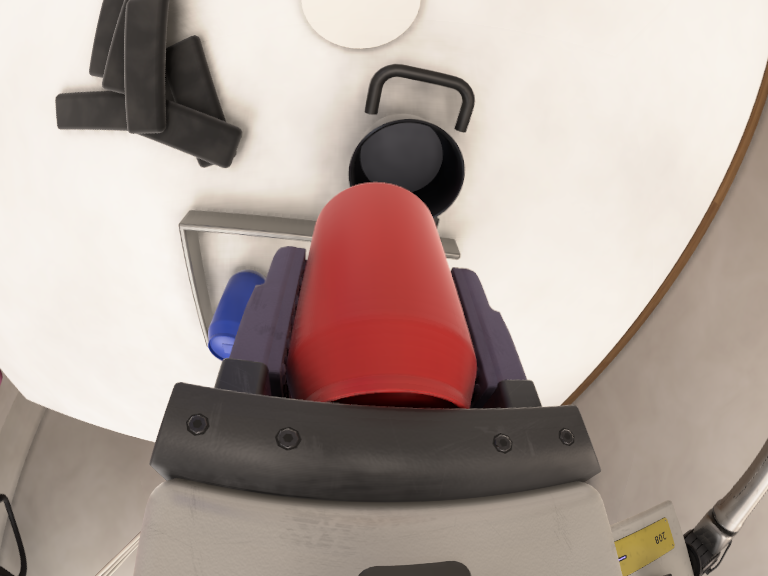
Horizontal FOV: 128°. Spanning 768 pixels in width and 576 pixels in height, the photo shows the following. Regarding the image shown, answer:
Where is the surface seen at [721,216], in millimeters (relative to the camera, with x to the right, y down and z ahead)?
(1698, -360, 1100)

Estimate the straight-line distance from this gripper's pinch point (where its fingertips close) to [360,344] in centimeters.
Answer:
6.1

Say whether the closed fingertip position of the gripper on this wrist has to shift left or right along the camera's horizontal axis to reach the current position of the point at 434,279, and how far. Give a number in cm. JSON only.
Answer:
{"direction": "right", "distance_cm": 1.8}

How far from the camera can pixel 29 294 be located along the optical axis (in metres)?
0.359

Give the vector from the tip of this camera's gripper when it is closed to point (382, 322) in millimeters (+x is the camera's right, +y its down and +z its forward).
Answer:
(4, 4, -59)

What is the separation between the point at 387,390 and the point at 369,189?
3.20 inches

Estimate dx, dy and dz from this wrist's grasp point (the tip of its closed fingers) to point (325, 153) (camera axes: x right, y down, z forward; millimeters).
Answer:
(-47, -122, 153)

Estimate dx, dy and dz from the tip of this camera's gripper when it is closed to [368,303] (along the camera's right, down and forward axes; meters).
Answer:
(0.001, 0.000, -0.055)

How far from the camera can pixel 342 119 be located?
0.265m

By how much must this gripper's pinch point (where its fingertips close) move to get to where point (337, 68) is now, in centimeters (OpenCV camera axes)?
(-3.3, -18.0, 10.4)

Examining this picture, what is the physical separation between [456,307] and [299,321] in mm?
41

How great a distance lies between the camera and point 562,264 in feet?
1.249

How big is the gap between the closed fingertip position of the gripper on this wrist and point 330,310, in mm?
53

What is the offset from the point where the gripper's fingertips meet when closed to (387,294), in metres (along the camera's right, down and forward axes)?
(0.005, -0.002, -0.053)

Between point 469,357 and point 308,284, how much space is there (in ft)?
0.159

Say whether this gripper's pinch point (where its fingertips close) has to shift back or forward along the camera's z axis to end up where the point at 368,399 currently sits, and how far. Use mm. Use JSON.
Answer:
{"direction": "back", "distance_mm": 60}

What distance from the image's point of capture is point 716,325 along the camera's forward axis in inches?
43.92

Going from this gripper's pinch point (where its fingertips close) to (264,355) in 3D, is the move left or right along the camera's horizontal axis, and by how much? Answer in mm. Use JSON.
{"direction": "left", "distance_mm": 24}

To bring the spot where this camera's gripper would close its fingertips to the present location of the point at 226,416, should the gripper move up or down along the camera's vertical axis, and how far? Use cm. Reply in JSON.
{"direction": "down", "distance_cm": 2.1}

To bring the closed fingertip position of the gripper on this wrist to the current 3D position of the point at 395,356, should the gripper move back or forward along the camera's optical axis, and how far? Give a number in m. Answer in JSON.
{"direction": "back", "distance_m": 0.062}
